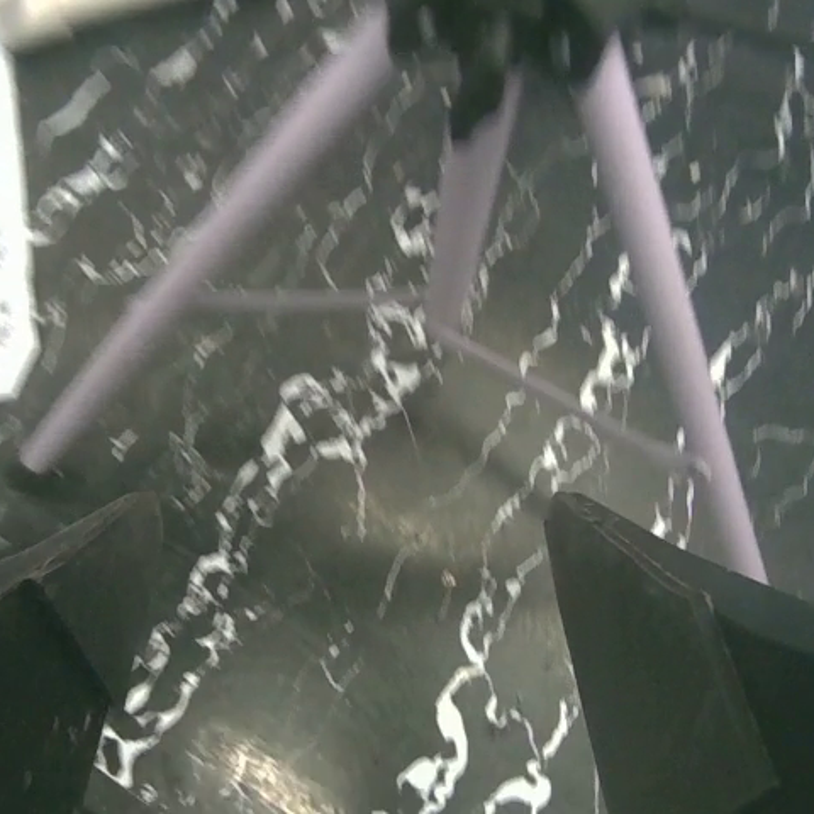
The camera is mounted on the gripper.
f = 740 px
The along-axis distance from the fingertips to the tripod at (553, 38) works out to 9.3 centimeters.
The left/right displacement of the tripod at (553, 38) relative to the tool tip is 5.4 centimeters to the right.
